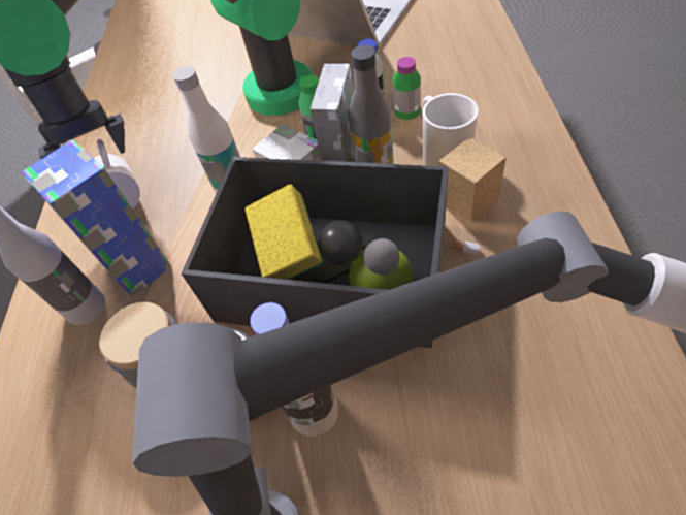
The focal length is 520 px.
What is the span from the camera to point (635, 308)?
432 mm

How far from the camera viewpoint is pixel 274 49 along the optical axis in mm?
881

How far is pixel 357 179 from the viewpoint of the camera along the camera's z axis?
27.87 inches

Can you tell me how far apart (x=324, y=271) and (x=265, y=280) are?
144 mm

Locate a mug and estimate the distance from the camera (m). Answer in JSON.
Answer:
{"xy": [447, 116], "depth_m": 0.822}

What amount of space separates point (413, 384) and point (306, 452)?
14.9 cm

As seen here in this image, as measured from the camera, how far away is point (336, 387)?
0.64 metres

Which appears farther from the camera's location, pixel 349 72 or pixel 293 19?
pixel 293 19

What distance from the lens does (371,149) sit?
0.73 meters

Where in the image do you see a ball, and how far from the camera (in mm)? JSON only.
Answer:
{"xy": [340, 243], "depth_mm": 628}

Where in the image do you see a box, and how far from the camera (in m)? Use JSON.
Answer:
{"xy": [333, 113], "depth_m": 0.698}

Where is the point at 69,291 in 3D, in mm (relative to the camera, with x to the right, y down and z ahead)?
(-364, 45, 687)

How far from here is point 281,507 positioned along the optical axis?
1.747 ft

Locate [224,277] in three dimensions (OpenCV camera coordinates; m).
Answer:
(-0.140, 0.023, 0.607)

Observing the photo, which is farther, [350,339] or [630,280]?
[630,280]

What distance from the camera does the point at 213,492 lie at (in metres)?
0.32

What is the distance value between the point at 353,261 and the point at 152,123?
56.8 cm

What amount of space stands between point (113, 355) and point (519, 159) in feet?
2.12

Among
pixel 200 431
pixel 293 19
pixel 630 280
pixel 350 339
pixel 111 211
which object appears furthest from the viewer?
pixel 293 19

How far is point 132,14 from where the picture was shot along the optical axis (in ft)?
4.12
